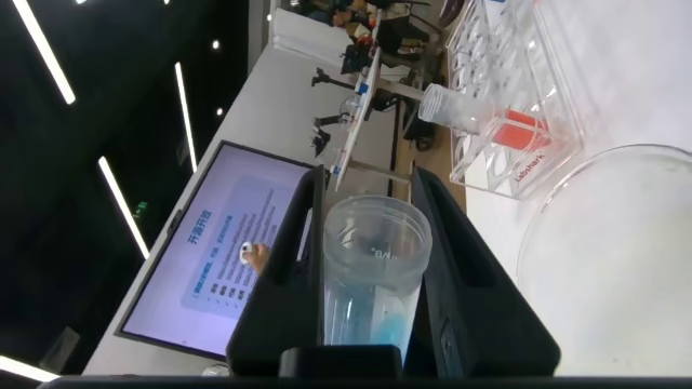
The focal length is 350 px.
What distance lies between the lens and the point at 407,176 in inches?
127.84

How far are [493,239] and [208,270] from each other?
2825mm

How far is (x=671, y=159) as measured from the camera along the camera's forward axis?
19.6 centimetres

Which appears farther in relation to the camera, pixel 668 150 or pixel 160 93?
pixel 160 93

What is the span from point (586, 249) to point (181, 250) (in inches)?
122.02

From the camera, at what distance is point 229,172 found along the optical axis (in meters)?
3.348

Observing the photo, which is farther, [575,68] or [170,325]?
[170,325]

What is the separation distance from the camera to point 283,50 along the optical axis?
4482 millimetres

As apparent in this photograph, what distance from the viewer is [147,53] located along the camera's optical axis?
166.13 inches

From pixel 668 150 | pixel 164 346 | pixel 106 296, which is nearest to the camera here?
pixel 668 150

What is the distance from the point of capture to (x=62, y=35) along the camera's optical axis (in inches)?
130.74

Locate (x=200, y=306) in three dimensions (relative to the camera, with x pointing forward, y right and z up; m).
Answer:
(2.679, -1.071, -0.875)

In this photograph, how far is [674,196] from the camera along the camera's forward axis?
0.189 m

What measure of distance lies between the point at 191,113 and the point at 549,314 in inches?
217.42

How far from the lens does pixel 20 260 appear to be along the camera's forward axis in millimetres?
3444

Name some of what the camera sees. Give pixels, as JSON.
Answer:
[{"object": "blue tube", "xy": [371, 283]}]

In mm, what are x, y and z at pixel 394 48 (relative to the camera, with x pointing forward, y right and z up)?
(3546, 557, 1478)

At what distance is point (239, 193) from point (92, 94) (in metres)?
2.102
